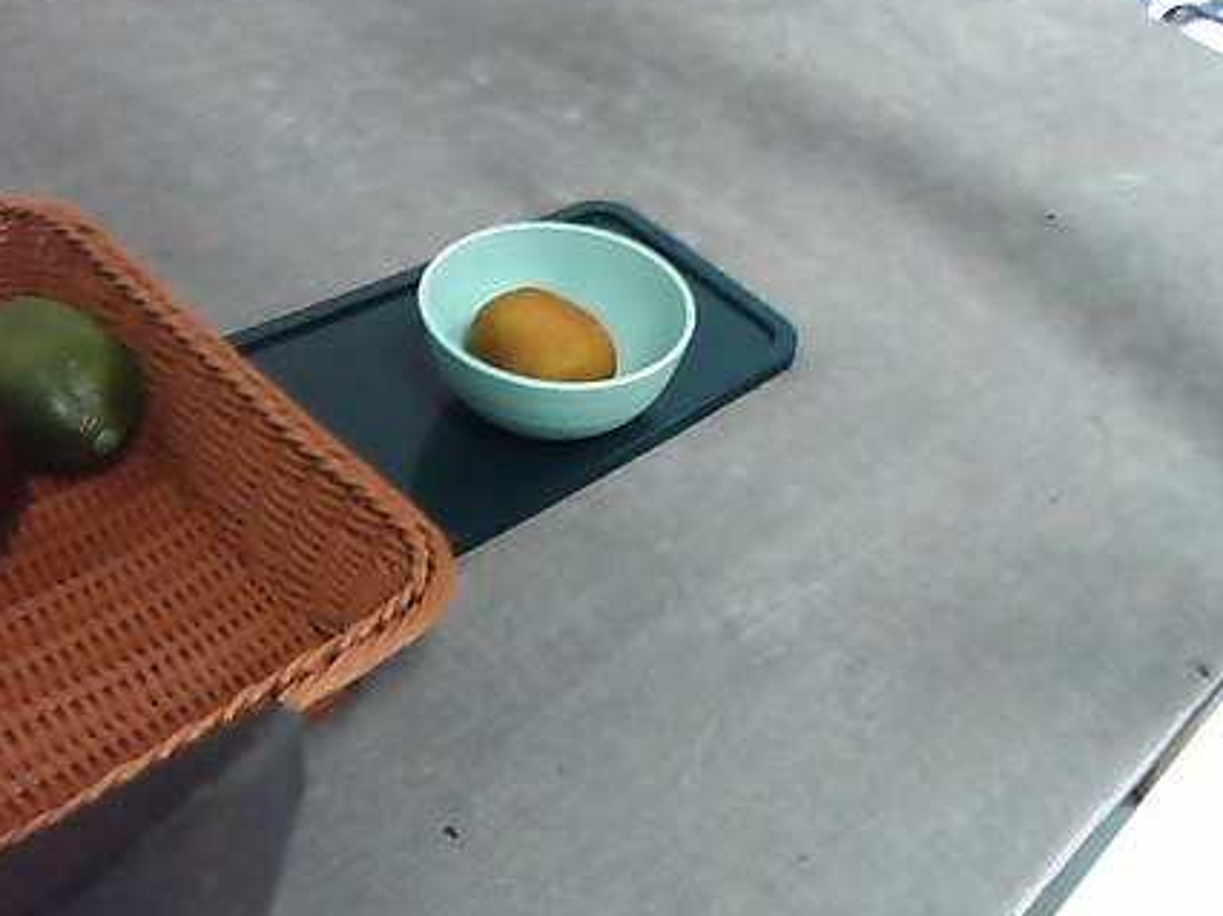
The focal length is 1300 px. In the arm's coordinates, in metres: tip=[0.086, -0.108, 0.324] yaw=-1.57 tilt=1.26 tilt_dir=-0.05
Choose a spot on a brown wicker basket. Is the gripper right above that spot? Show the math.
Brown wicker basket: at (110, 590)
Spot straight below the gripper: below the image
Offset right in the image ≈ -0.206 m
Offset up in the image ≈ 0.257 m
Image right, in the arm's axes = (cos(yaw), sin(yaw)) = (cos(-1.57), sin(-1.57)) = (0.001, -1.000)
Image up, in the arm's axes = (-sin(yaw), cos(yaw)) = (1.000, 0.001)
Move = offset right * image right + offset up * image up = -0.206 * (0.001, -1.000) + 0.257 * (1.000, 0.001) = (0.257, 0.206) m
Target = tip + move = (0.086, -0.108) + (0.257, 0.206) = (0.343, 0.098) m
Distance to move = sqrt(0.257^2 + 0.206^2) = 0.329 m
Lined up (within 0.02 m)? 0.329 >= 0.02, so no
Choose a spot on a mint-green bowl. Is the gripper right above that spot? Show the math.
Mint-green bowl: at (604, 394)
Spot straight below the gripper: below the image
Offset right in the image ≈ -0.041 m
Offset up in the image ≈ 0.365 m
Image right, in the arm's axes = (cos(yaw), sin(yaw)) = (cos(-1.57), sin(-1.57)) = (0.001, -1.000)
Image up, in the arm's axes = (-sin(yaw), cos(yaw)) = (1.000, 0.001)
Move = offset right * image right + offset up * image up = -0.041 * (0.001, -1.000) + 0.365 * (1.000, 0.001) = (0.365, 0.041) m
Target = tip + move = (0.086, -0.108) + (0.365, 0.041) = (0.451, -0.067) m
Distance to move = sqrt(0.365^2 + 0.041^2) = 0.367 m
Lined up (within 0.02 m)? 0.367 >= 0.02, so no
